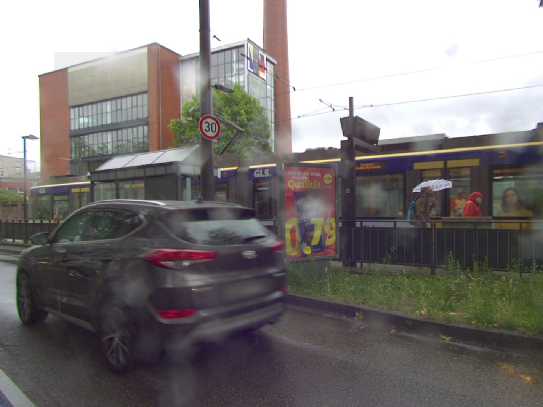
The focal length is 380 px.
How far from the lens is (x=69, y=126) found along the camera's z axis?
4519 cm

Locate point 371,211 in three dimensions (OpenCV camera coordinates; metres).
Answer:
(2.78, 0.21, 10.36)

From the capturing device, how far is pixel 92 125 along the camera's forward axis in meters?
43.3

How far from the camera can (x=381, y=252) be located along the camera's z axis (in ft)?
24.7

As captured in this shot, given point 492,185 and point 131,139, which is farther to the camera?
point 131,139

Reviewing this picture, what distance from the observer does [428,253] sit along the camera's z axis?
7.03 m

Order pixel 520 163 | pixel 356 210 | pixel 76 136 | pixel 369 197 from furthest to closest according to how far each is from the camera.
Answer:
pixel 76 136
pixel 369 197
pixel 520 163
pixel 356 210

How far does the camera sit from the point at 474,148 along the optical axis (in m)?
8.98

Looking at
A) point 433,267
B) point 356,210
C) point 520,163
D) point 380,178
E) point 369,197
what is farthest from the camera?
point 380,178

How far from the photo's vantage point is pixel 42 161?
156ft

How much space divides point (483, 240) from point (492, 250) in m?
0.22

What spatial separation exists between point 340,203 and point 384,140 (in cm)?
370

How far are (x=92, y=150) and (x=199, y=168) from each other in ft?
120

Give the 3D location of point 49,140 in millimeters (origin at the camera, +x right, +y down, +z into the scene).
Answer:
(-26430, -7278, 46948)

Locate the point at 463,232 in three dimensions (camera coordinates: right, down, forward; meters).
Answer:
(3.50, 0.50, 6.76)

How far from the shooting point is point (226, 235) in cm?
290

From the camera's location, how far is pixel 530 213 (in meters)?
8.24

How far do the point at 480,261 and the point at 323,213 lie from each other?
9.70ft

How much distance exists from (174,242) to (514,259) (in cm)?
589

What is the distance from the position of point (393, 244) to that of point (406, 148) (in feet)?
12.0

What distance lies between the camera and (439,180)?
7631 mm

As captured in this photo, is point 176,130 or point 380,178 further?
point 176,130

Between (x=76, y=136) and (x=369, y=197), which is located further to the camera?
(x=76, y=136)
